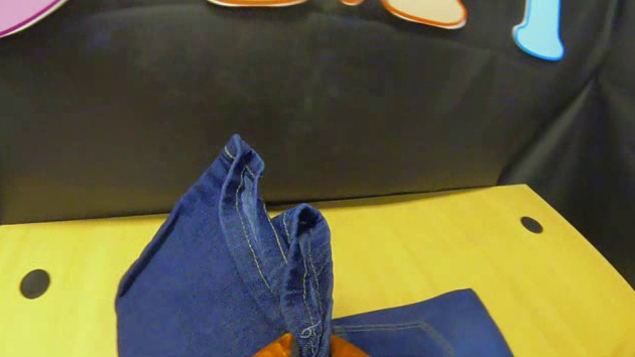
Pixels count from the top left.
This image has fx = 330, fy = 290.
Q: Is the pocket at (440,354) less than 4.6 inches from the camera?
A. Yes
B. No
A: B
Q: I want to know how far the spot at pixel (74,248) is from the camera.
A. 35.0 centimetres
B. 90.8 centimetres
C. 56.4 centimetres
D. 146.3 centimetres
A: A
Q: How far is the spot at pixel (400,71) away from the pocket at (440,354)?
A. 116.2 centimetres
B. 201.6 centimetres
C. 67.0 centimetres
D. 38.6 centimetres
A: D
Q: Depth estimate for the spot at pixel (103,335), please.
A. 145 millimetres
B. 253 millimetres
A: B
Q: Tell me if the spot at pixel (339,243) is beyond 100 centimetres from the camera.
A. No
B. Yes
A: A
